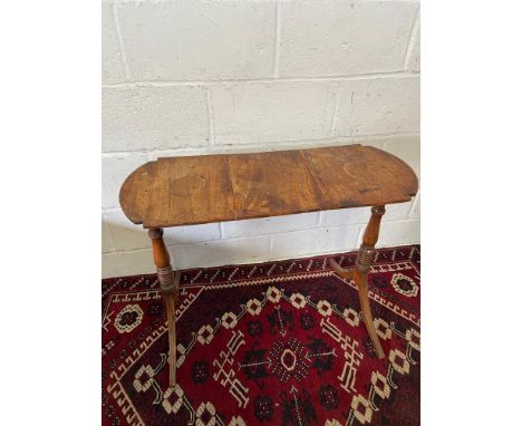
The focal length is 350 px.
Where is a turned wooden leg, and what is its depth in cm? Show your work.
Pixel: (167, 294)
Endpoints: (158, 229), (175, 384)
Apparent size = sqrt((175 - 158)^2 + (384 - 229)^2) = 156 px
True size ≈ 49.9 cm
Depth = focal length * true size / apparent size = 350 * 49.9 / 156 = 112.0 cm
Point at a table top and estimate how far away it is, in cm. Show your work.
Pixel: (262, 185)
Endpoints: (119, 196), (414, 174)
Apparent size = sqrt((414 - 119)^2 + (196 - 174)^2) = 296 px
True size ≈ 83.0 cm
Depth = focal length * true size / apparent size = 350 * 83.0 / 296 = 98.1 cm
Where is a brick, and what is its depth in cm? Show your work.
Pixel: (272, 112)
Endpoints: (214, 115), (334, 107)
Apparent size = sqrt((334 - 214)^2 + (115 - 107)^2) = 120 px
True size ≈ 41.1 cm
Depth = focal length * true size / apparent size = 350 * 41.1 / 120 = 119.9 cm
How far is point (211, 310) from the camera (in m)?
1.411
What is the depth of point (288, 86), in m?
1.167
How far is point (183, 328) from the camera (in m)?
1.351
